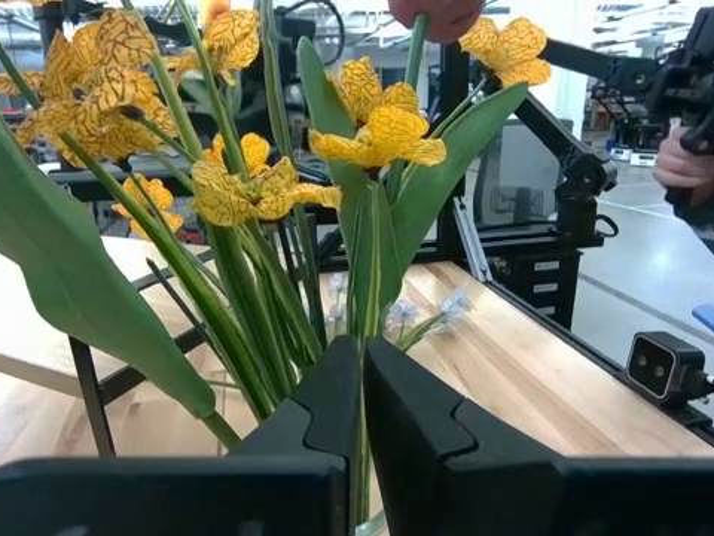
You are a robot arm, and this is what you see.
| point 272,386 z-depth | 13.8 cm. |
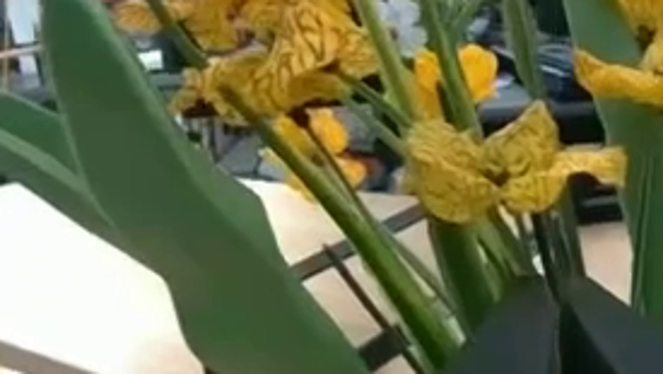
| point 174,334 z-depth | 30.7 cm. |
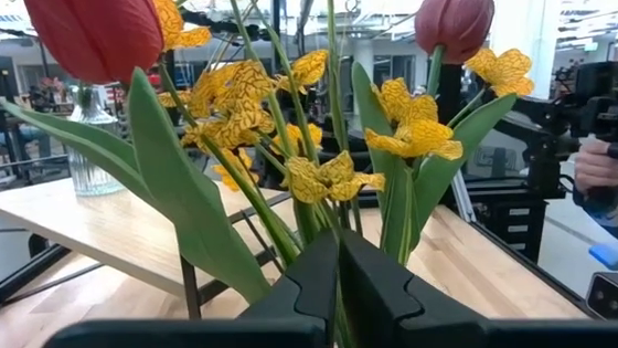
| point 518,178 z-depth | 91.6 cm. |
